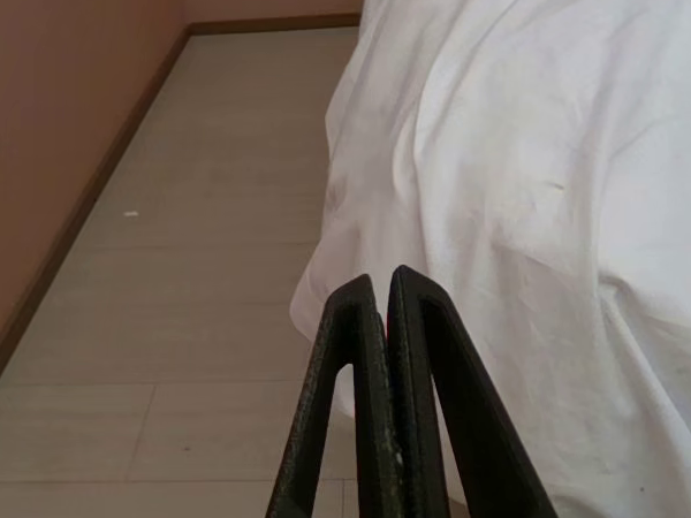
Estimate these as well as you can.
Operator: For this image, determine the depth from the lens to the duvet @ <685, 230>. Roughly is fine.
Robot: 36 centimeters
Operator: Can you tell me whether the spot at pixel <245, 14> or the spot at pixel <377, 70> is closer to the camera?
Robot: The spot at pixel <377, 70>
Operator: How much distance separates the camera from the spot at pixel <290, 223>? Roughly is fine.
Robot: 157 centimeters
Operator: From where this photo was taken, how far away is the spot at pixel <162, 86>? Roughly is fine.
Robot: 230 centimeters
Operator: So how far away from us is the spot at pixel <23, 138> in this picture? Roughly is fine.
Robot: 137 centimeters
